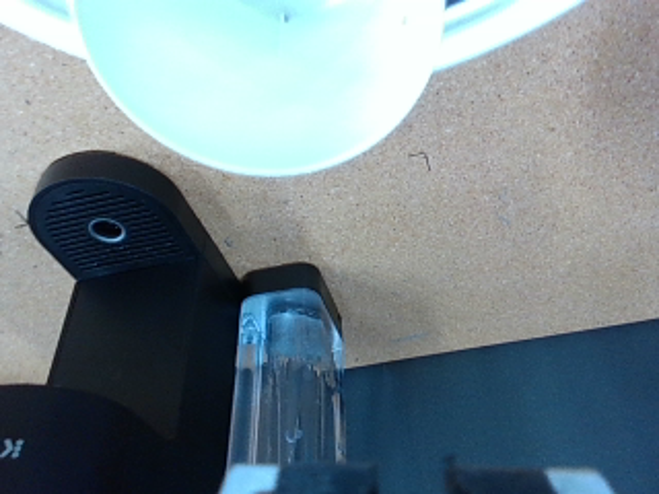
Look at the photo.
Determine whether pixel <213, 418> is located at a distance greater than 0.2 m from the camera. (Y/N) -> Y
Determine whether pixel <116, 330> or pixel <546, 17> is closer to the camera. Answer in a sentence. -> Between pixel <116, 330> and pixel <546, 17>, the one that comes first in depth is pixel <546, 17>.
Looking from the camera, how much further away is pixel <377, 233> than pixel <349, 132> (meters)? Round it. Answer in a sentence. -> The additional distance from the camera to pixel <377, 233>, beyond pixel <349, 132>, is 0.41 m.
